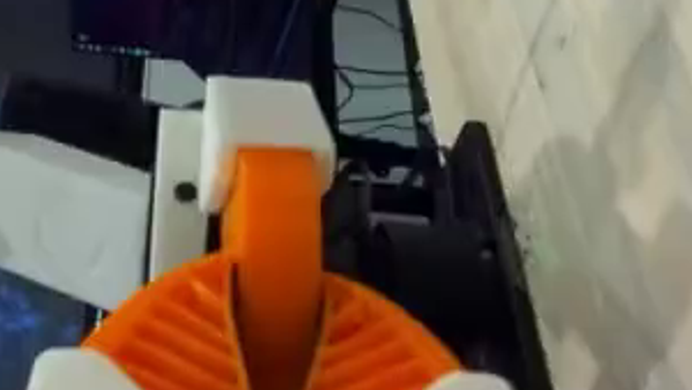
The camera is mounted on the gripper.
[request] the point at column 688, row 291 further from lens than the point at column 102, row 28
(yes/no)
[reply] No.
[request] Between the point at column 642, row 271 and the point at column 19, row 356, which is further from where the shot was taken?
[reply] The point at column 19, row 356.
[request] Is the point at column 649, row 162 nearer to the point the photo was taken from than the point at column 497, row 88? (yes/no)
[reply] Yes.
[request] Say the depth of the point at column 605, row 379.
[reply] 0.370 metres.
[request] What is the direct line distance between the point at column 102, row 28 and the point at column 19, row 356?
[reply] 1.022 metres.
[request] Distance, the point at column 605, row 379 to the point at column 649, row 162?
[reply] 0.093 metres.
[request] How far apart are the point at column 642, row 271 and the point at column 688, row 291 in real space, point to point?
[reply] 0.030 metres.
